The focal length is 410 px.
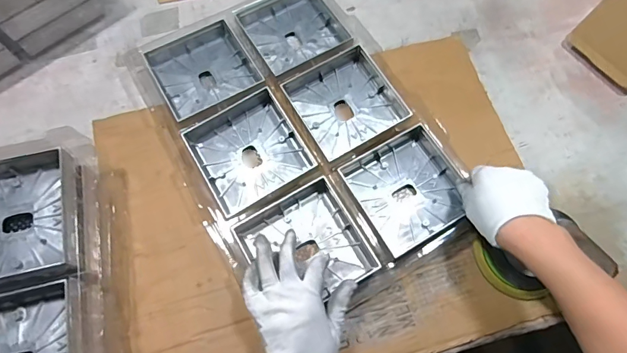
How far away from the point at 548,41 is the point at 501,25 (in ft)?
0.261

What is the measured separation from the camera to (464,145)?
2.015 feet

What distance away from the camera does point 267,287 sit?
453 millimetres

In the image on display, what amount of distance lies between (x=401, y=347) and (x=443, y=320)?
0.064 m

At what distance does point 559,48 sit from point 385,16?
0.941 ft

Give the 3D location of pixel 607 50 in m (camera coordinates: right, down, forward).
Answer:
(0.454, -0.194, 0.641)

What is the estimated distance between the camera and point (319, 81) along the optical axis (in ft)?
2.014

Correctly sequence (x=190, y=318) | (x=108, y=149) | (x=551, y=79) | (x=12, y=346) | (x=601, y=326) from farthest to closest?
(x=551, y=79) → (x=108, y=149) → (x=190, y=318) → (x=12, y=346) → (x=601, y=326)

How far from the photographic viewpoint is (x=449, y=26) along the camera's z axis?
0.689 meters

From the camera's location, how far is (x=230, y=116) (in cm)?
58.3

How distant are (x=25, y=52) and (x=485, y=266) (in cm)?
73.6

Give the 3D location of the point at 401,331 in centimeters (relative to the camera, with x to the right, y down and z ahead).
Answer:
(10.7, 18.9, 50.4)

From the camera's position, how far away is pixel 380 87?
0.606 m

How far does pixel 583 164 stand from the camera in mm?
598

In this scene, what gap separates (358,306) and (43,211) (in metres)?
0.383

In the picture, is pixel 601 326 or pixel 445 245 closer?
pixel 601 326

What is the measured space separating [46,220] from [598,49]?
80.6cm

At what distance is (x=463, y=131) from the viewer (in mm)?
619

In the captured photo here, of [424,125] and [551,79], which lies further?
[551,79]

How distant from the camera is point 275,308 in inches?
17.38

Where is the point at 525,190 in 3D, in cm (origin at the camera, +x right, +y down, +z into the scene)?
(22.8, 1.5, 44.6)

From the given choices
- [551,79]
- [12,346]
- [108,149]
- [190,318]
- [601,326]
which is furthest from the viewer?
[551,79]

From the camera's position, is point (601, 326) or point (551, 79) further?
point (551, 79)
